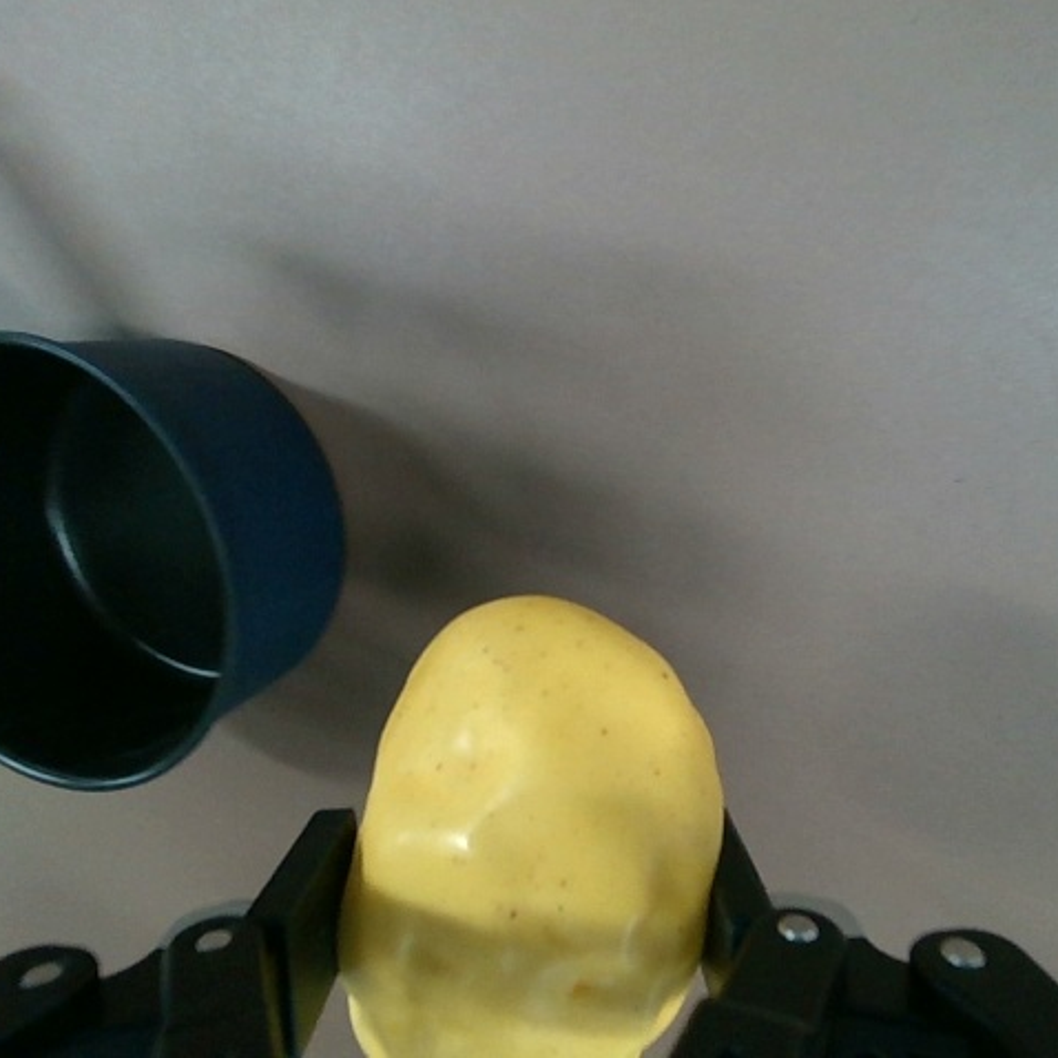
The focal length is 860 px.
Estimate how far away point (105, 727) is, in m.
0.353
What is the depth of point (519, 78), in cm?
29.1
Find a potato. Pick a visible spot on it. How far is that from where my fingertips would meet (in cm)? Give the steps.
Where the fingertips would meet: at (522, 842), depth ≈ 16.4 cm
Potato: at (541, 831), depth ≈ 12.6 cm
Forward = object depth − fingertip depth = 12.6 − 16.4 = -3.8 cm
Right of the fingertips ≈ 0.5 cm
Down from the fingertips ≈ -1.5 cm
Distance = √(forward² + right² + down²) = √((-3.8)² + 0.5² + (-1.5)²) = 4.1 cm
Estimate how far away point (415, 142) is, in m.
0.306
